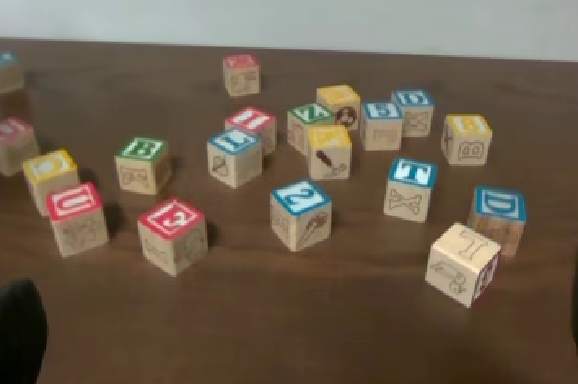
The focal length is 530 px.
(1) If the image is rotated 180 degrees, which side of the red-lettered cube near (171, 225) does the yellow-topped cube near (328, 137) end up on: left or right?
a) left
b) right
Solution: a
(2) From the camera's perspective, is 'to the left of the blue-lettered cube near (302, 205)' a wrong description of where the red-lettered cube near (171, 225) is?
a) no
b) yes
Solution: a
